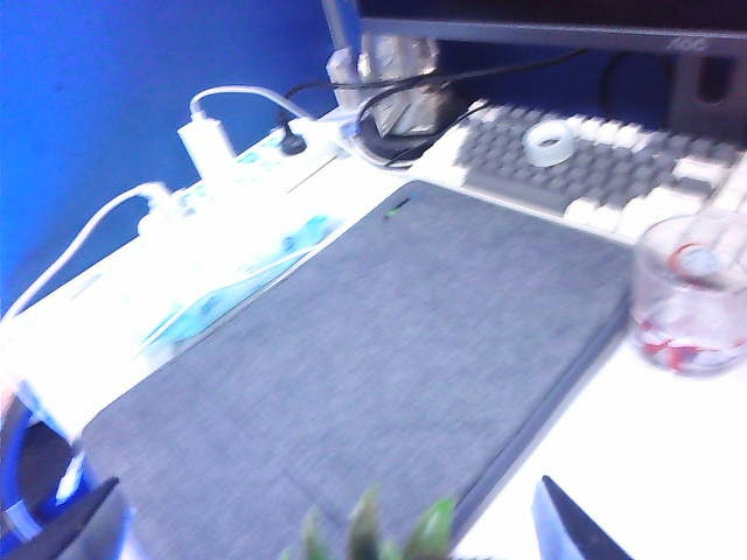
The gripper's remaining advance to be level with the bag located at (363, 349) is 27.1 centimetres.
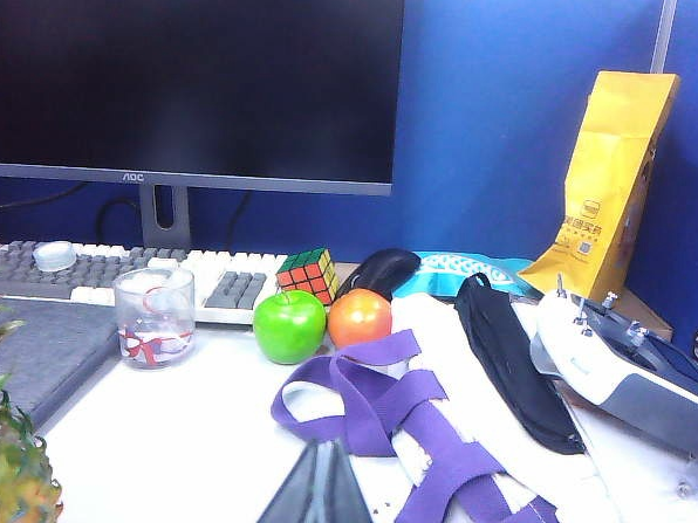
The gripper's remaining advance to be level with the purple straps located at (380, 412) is 25.0 centimetres.
